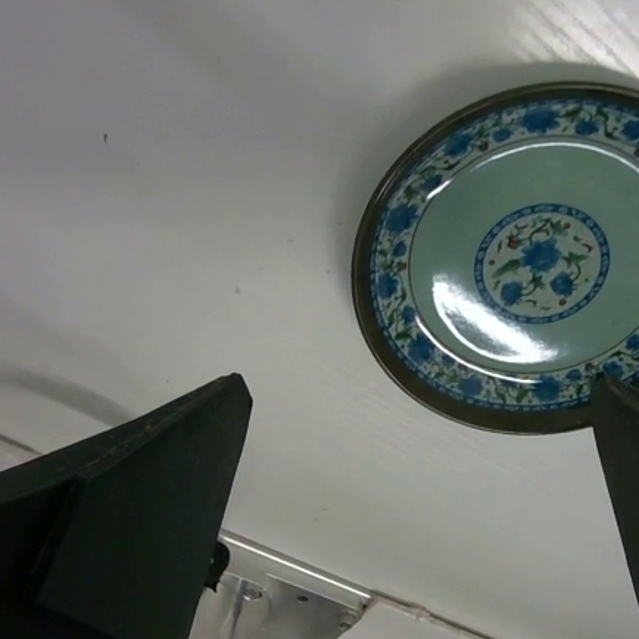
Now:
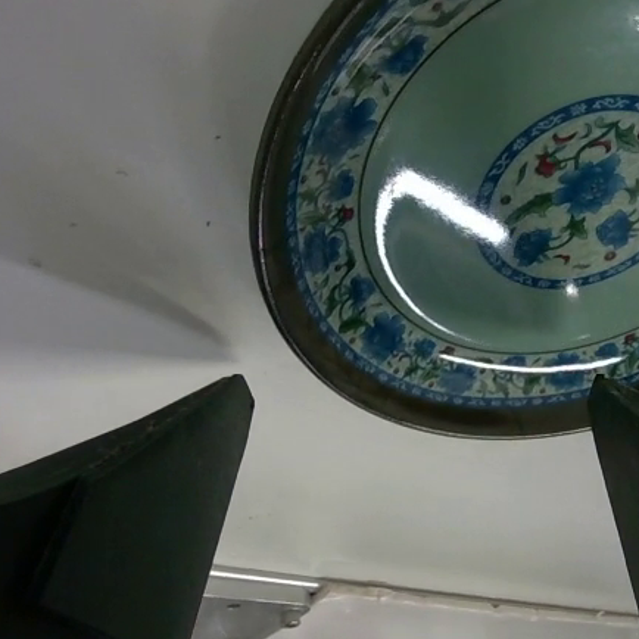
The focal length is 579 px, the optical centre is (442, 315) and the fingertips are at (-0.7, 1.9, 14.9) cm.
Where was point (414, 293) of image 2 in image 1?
[441, 320]
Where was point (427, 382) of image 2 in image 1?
[450, 384]
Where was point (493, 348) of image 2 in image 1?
[493, 365]
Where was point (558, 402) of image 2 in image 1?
[541, 411]
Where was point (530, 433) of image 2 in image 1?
[523, 431]
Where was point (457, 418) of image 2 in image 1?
[469, 416]
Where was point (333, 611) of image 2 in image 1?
[381, 627]
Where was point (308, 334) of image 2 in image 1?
[376, 336]
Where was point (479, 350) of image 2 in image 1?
[484, 366]
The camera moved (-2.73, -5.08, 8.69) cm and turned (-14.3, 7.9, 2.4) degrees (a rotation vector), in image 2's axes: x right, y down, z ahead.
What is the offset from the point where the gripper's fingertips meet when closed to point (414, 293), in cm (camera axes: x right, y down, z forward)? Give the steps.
Match in image 1: (441, 320)
Lens distortion: small
Without the rotation = (441, 320) rotated by (14.3, -7.9, -2.4) degrees = (356, 174)
Disparity in y = 174 − 293 = -119 px
Pixels from centre = 174 − 315 = -141 px
Depth = (focal length × move down − pixels from centre × move ahead) / disparity = (579 × (-5.08) − (-141) × 8.69) / (-119) = (-2941.32 − (-1225.29)) / (-119) = -1716.03 / (-119) = 14.4 cm
Right of the camera = (x − centre x) × depth / focal length = (414 − 442) × 14.4 / 579 = -0.7 cm
Down from the camera = (y − centre y) × depth / focal length = (293 − 315) × 14.4 / 579 = -0.5 cm
Offset = (right, down, depth) − fingertips = (-0.7, -0.5, 14.4) − (-0.7, 1.9, 14.9) = (0.0, -2.4, -0.5) cm
Between the fingers? no
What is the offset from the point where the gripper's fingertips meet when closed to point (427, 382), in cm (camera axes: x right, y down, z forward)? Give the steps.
Match in image 1: (450, 384)
Lens distortion: small
Without the rotation = (450, 384) rotated by (14.3, -7.9, -2.4) degrees = (369, 240)
Disparity in y = 240 − 382 = -142 px
Pixels from centre = 240 − 315 = -75 px
Depth = (focal length × move down − pixels from centre × move ahead) / disparity = (579 × (-5.08) − (-75) × 8.69) / (-142) = (-2941.32 − (-651.75)) / (-142) = -2289.57 / (-142) = 16.1 cm
Right of the camera = (x − centre x) × depth / focal length = (427 − 442) × 16.1 / 579 = -0.4 cm
Down from the camera = (y − centre y) × depth / focal length = (382 − 315) × 16.1 / 579 = 1.9 cm
Offset = (right, down, depth) − fingertips = (-0.4, 1.9, 16.1) − (-0.7, 1.9, 14.9) = (0.3, 0.0, 1.2) cm
Between the fingers? maybe
